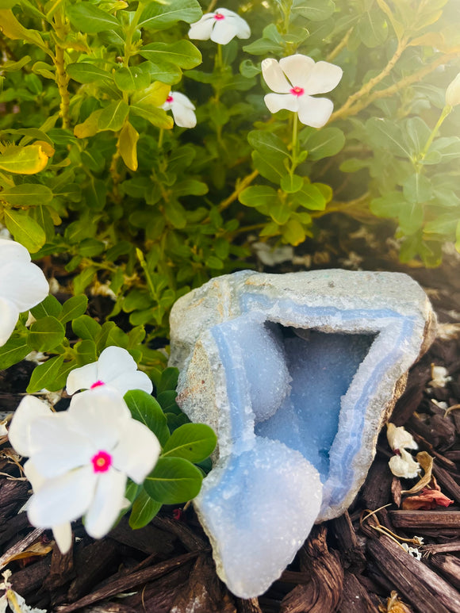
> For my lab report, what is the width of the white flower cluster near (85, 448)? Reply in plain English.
Probably around 0.045 m.
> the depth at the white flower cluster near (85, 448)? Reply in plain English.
The white flower cluster near (85, 448) sits about 0.244 m away.
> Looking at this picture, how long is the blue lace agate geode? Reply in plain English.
Somewhere around 0.131 m.
